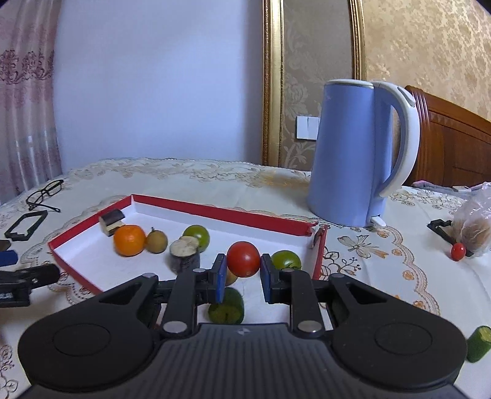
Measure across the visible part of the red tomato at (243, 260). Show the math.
Physical size ≈ 2.2 cm
Endpoints: (243, 241), (243, 277)
Size in pixels = 277 - 241 = 36 px
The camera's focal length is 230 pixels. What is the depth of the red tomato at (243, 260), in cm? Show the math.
Depth = focal length × physical size / size in pixels = 230 × 2.2 / 36 = 14.1 cm
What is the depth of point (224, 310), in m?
0.175
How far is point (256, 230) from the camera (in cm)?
30.6
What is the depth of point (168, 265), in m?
0.256
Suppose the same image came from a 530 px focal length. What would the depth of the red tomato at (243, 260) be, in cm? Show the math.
Depth = focal length × physical size / size in pixels = 530 × 2.2 / 36 = 32.4 cm
